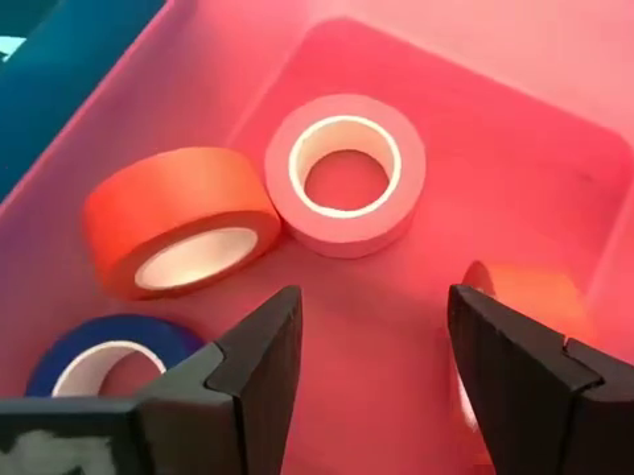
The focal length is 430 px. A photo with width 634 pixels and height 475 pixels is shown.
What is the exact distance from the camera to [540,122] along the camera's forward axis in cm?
19.0

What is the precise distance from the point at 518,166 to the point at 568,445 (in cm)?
14.7

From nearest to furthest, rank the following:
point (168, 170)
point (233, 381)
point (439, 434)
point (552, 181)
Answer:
point (233, 381), point (168, 170), point (439, 434), point (552, 181)

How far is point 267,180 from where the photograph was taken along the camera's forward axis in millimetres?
167

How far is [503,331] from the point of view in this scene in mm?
81

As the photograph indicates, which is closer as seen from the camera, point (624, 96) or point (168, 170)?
point (168, 170)

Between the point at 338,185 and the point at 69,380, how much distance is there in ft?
0.412

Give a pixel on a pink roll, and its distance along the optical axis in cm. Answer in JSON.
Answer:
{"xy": [346, 166], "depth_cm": 19.0}

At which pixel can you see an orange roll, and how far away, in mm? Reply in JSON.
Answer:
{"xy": [181, 217], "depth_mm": 129}

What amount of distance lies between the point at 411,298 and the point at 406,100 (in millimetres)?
92

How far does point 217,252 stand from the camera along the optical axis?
0.166 m

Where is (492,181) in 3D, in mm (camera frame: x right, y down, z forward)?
(77, -25, 185)

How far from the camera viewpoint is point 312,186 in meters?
0.189

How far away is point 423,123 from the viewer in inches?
7.64

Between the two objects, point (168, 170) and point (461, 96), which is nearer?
point (168, 170)

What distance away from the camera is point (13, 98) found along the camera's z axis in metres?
0.146

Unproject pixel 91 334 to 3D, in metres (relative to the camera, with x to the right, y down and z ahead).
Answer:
(-0.081, 0.035, 0.160)

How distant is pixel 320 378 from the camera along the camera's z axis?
0.171 meters

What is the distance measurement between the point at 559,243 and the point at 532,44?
0.295 ft

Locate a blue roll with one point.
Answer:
(102, 363)
